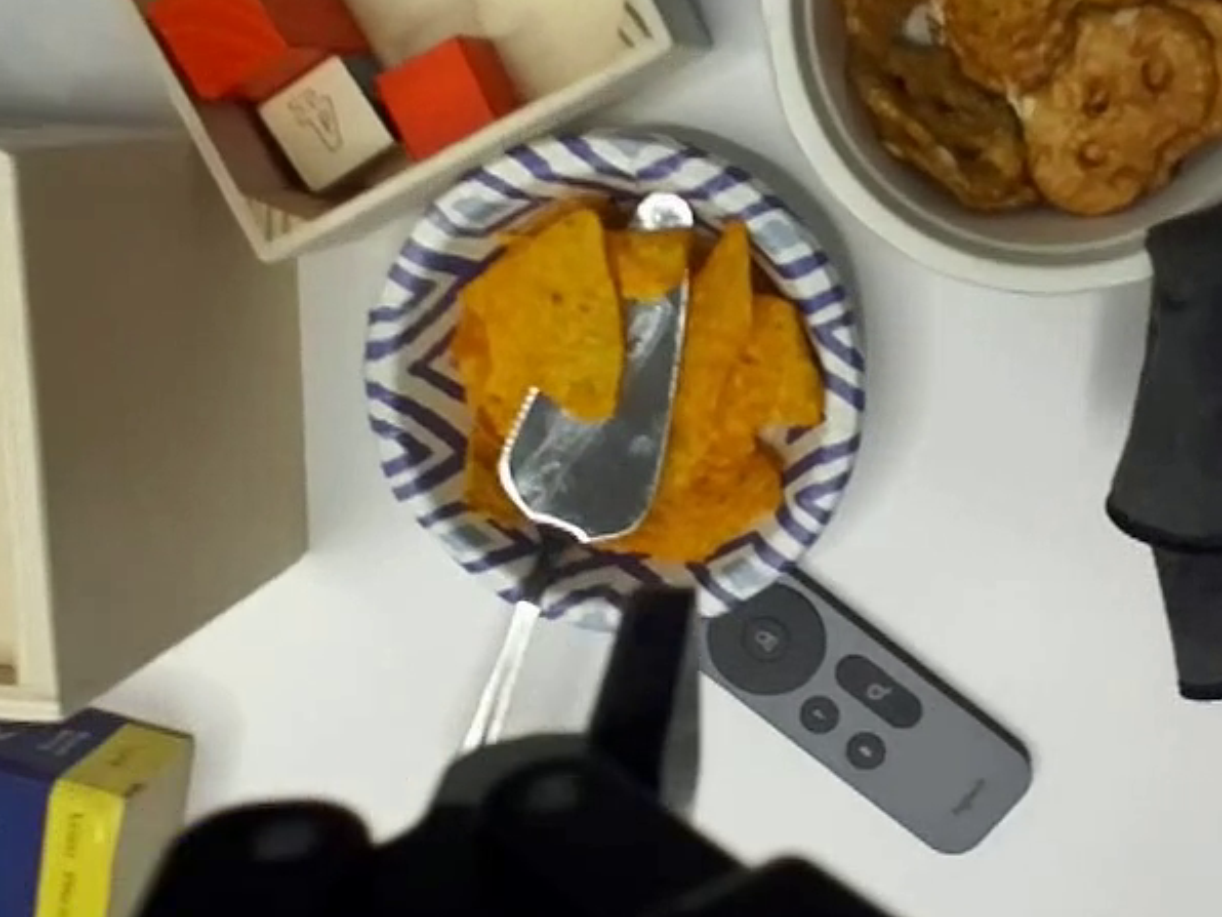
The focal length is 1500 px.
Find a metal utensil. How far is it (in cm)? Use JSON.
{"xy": [616, 466], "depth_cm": 46.0}
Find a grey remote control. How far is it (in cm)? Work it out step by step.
Position in the image: (868, 719)
Endpoints: (824, 766), (907, 656)
Size in pixels = sqrt((907 - 824)**2 + (766 - 656)**2) = 138 px
True size ~ 4.7 cm
Depth = focal length * true size / size in pixels = 1500 * 4.7 / 138 = 51.1 cm
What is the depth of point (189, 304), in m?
0.424
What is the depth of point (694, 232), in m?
0.444
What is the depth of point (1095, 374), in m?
0.461
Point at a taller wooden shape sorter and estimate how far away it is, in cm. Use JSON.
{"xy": [152, 427], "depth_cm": 40.8}
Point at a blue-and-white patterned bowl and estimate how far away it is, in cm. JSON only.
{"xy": [413, 364], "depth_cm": 45.7}
